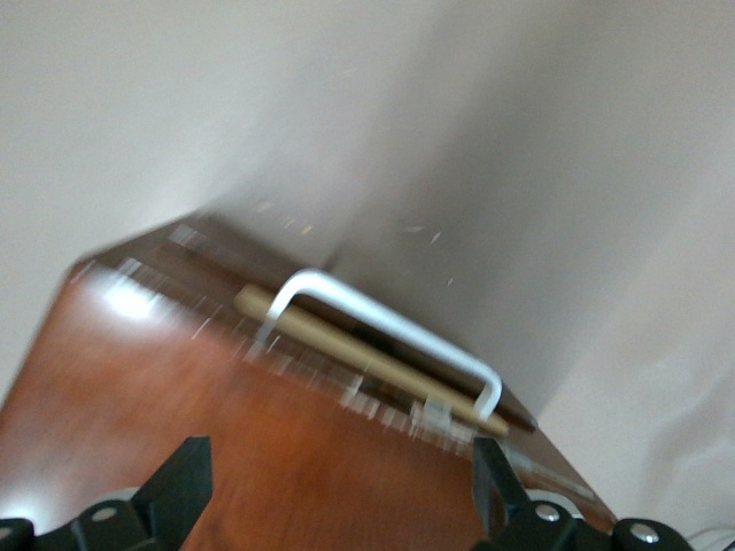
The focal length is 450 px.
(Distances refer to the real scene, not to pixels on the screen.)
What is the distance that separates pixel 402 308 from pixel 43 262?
33.2 cm

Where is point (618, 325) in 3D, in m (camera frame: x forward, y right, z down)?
(0.488, 0.273, 0.050)

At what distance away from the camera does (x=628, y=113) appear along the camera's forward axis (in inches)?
16.95

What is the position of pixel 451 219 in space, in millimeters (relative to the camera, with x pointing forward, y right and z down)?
(434, 79, -59)

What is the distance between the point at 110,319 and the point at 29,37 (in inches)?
11.62

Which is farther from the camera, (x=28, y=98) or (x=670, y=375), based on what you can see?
(x=670, y=375)

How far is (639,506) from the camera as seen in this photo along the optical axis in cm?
55.6

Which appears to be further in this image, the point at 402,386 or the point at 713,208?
the point at 713,208

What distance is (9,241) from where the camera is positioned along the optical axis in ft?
1.266

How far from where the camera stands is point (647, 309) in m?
0.488

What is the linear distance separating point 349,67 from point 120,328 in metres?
0.292

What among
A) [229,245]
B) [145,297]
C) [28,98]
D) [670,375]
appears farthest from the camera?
[670,375]

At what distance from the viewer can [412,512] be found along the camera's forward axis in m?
0.258

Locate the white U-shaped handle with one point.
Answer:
(391, 327)

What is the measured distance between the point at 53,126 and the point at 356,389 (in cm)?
34.4

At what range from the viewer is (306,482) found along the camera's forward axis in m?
0.243

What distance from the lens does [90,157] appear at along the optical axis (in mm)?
378

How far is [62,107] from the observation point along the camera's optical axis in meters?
0.366
